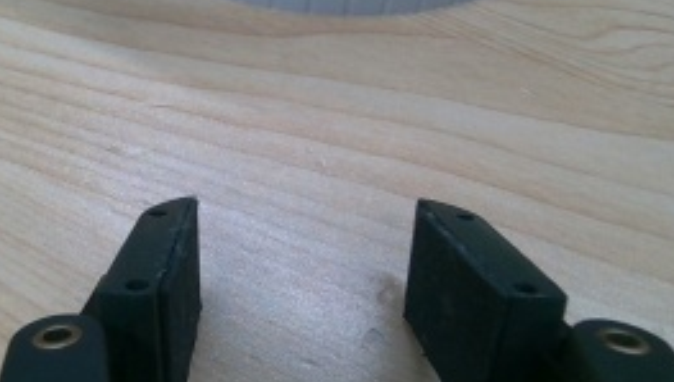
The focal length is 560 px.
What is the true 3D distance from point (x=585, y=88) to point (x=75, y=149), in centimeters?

12.6

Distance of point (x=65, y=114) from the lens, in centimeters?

12.8

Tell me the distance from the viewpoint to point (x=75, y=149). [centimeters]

12.3

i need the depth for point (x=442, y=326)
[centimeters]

8.4

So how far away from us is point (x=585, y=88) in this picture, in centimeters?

15.0

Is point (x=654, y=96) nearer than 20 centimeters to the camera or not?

Yes

